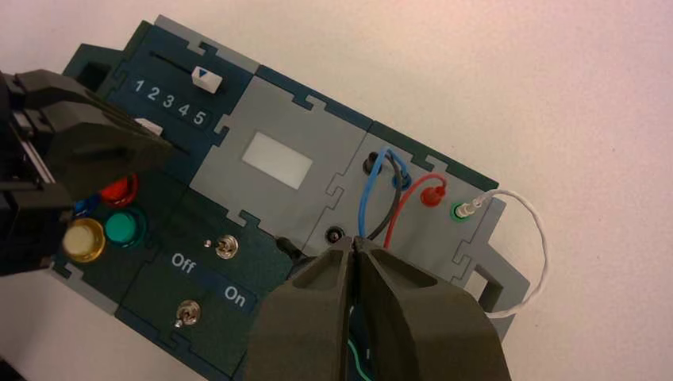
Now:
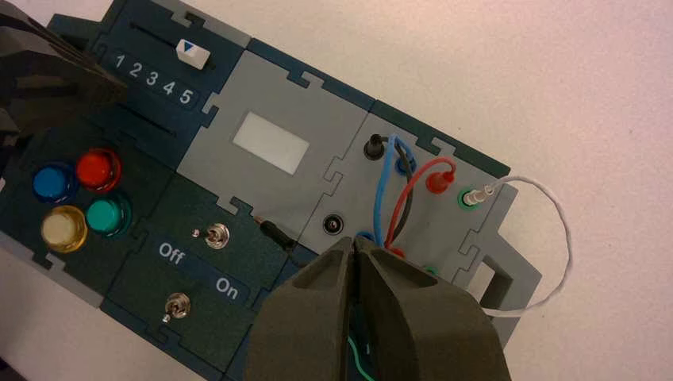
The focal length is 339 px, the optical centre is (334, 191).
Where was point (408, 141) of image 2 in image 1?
[404, 159]
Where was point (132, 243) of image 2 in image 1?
[146, 253]
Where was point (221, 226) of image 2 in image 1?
[230, 237]
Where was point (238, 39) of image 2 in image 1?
[248, 66]
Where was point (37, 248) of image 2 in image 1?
[58, 257]
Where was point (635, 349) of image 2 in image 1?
[626, 358]
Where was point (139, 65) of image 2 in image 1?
[156, 89]
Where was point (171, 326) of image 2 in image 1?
[182, 332]
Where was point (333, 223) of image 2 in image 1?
[335, 234]
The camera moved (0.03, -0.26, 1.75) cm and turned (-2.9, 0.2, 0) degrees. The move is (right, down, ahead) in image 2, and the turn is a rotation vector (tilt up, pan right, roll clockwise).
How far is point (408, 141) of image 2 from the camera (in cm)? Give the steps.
Same point in image 1: (404, 159)
Lens distortion: small
Without the rotation = (404, 159) rotated by (2.9, -0.2, 0) degrees = (403, 142)
Parallax in x = 403 - 408 = -5 px, too small to triangulate
Depth by eye ~ 21.9 cm
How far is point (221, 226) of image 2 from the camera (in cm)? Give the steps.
Same point in image 1: (230, 237)
Lens distortion: small
Without the rotation = (230, 237) rotated by (2.9, -0.2, 0) degrees = (229, 220)
Parallax in x = 229 - 221 = 8 px, too small to triangulate
Depth by eye ~ 22.4 cm
